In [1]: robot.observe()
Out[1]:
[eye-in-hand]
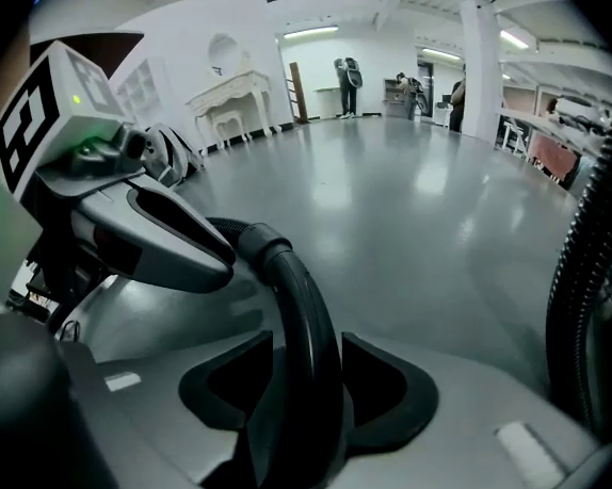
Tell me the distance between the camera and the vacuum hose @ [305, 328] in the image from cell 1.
Around 99 mm.
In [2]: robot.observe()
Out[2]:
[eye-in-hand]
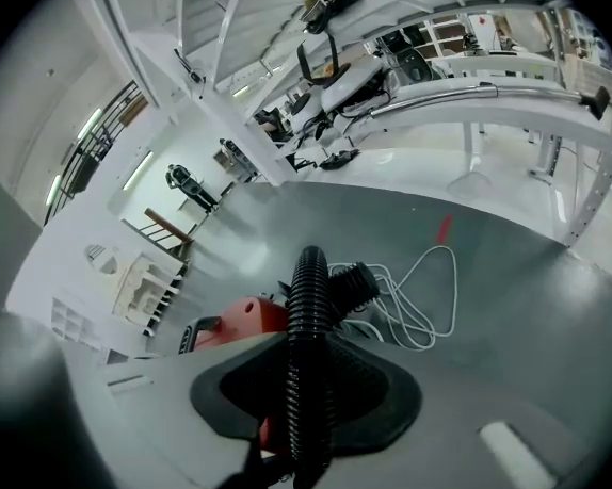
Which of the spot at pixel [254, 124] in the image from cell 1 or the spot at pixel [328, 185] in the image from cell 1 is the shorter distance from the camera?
That would be the spot at pixel [328, 185] in the image from cell 1.
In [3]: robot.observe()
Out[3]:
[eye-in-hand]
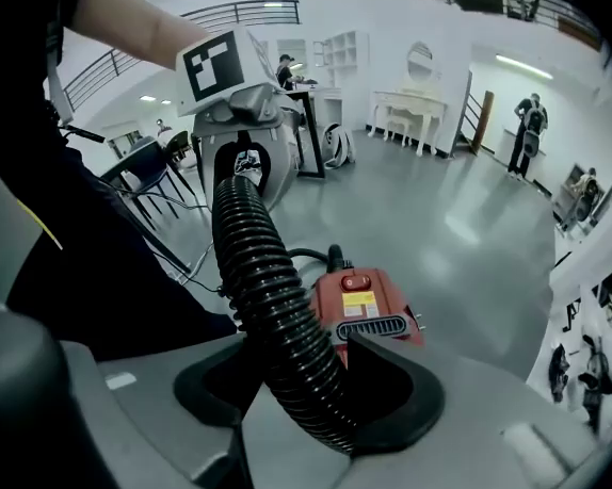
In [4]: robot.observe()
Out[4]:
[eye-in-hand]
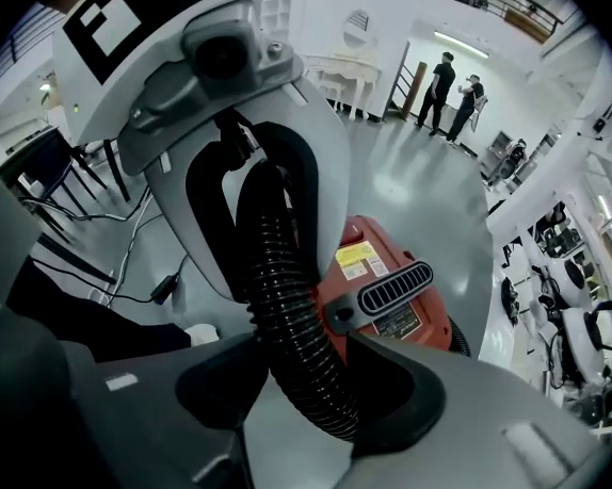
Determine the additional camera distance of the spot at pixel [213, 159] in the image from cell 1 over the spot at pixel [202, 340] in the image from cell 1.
1099 mm behind.
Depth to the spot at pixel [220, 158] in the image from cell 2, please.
3949 mm or so.
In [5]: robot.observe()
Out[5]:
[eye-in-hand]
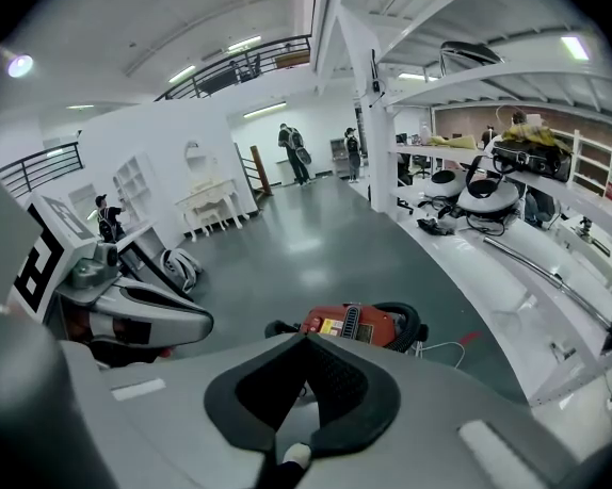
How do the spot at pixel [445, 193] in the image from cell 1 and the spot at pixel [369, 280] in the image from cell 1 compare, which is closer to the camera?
Closer: the spot at pixel [369, 280] in the image from cell 1
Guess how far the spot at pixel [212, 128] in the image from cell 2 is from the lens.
It's about 3617 mm away.
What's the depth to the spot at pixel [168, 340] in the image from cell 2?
The camera is 1273 mm from the spot at pixel [168, 340] in the image from cell 2.
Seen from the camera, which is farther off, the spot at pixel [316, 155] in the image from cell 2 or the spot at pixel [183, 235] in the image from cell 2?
Probably the spot at pixel [183, 235] in the image from cell 2.
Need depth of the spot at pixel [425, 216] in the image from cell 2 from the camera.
Estimated at 535 mm.
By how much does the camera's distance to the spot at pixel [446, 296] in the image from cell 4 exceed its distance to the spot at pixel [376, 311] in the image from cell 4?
Just about 489 mm.
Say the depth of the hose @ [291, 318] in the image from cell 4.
That's 71 mm.
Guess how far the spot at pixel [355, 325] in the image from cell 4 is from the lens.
Close to 122 mm.
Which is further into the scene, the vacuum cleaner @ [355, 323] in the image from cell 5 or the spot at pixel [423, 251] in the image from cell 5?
The spot at pixel [423, 251] in the image from cell 5 is further away.
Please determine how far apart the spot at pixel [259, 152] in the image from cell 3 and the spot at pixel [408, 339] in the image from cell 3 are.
Just about 330 mm.
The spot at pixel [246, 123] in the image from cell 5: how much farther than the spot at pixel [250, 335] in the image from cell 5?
It's 2908 mm farther away.
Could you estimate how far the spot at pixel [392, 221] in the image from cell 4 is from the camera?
Around 841 mm.
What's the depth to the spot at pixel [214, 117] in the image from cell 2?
Around 1117 mm.
